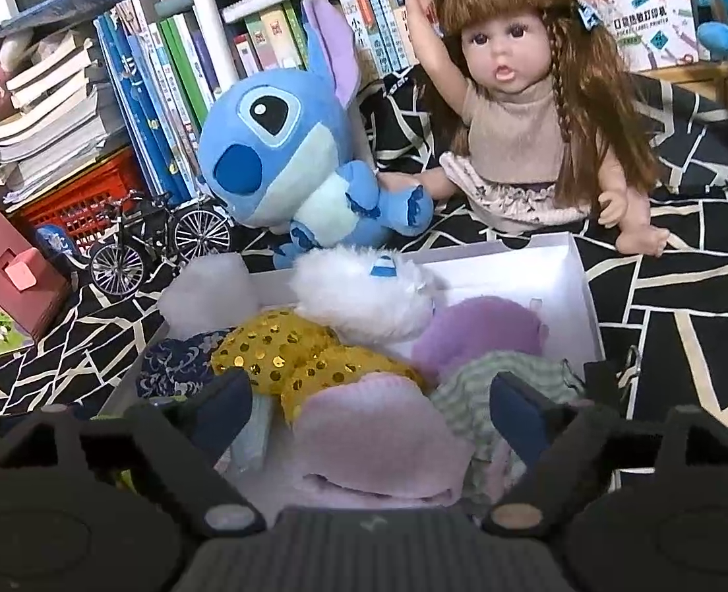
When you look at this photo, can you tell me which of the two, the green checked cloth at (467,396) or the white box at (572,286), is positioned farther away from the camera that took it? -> The white box
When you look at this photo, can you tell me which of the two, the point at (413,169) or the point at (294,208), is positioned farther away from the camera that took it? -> The point at (413,169)
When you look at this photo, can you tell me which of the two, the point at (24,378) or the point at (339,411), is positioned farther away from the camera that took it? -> The point at (24,378)
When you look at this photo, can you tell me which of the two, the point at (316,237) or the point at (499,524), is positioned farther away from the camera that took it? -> The point at (316,237)
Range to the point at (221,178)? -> 37.0 cm
